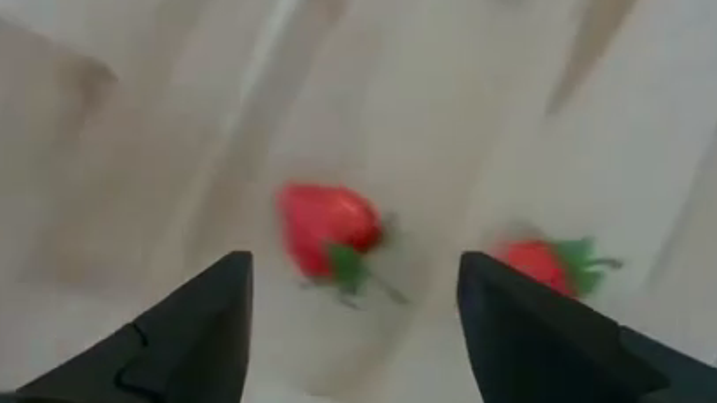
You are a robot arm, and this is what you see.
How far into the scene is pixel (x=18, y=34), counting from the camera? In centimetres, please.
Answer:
Around 19.0 centimetres
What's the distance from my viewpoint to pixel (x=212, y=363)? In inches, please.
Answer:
Around 2.9 inches
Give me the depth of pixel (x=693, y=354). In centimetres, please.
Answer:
Around 27.4 centimetres
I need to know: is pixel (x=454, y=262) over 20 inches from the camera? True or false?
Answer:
False
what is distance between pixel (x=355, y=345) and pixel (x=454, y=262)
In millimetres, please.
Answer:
Around 53 millimetres
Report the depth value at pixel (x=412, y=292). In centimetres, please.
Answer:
Around 23.8 centimetres
